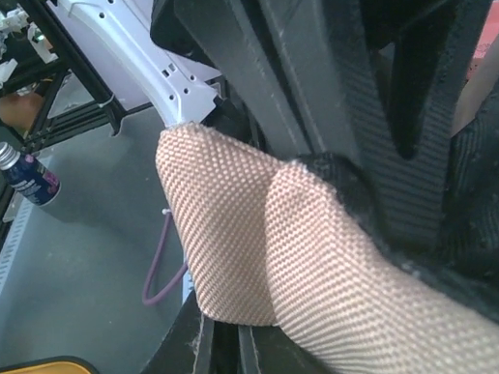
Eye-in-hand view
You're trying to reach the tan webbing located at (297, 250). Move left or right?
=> Right.
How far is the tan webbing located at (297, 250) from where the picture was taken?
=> 2.4 in.
